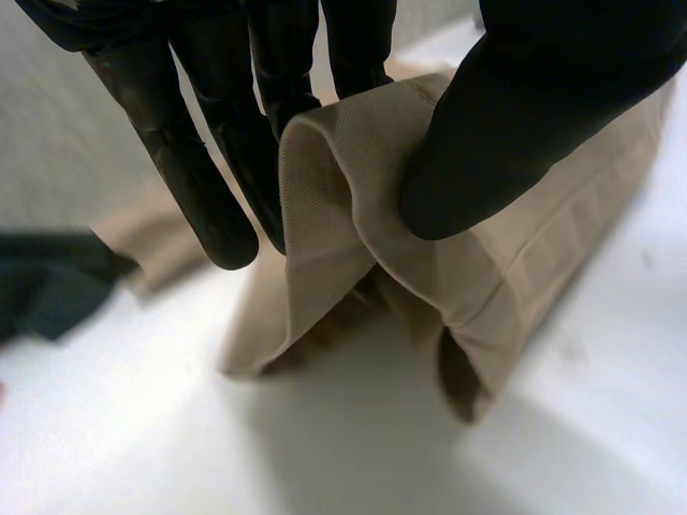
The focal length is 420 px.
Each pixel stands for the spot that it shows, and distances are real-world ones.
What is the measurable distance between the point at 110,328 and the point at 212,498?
19.8 cm

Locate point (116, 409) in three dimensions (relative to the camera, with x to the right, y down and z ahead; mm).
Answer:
(-129, 84, 237)

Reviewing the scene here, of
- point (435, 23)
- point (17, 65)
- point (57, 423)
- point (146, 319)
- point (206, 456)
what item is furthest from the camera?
point (435, 23)

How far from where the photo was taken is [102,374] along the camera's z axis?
0.890ft

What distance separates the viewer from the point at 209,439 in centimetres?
19.8

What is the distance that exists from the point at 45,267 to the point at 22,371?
83mm

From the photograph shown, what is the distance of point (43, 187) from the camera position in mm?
604

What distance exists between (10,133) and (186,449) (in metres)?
0.596

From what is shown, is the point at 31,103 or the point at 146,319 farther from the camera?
the point at 31,103

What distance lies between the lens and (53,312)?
1.107 ft

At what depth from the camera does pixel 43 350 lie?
1.072ft

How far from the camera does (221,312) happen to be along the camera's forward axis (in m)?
0.279

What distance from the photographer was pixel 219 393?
22.1 centimetres

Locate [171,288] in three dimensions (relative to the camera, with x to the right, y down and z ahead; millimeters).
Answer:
(-138, 21, 334)

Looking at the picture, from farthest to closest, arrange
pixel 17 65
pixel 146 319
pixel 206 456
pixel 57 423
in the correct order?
pixel 17 65 > pixel 146 319 > pixel 57 423 > pixel 206 456

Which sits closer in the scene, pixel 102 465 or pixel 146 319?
pixel 102 465

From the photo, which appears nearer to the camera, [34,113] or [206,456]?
[206,456]

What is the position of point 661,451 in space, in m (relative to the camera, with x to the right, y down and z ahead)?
(0.119, 0.072, 0.157)

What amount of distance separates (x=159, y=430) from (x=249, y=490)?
66 mm

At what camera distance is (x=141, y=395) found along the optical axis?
23.9 cm

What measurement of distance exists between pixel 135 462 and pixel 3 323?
0.236 metres

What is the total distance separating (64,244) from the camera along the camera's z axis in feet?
1.142

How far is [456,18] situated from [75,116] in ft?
2.605
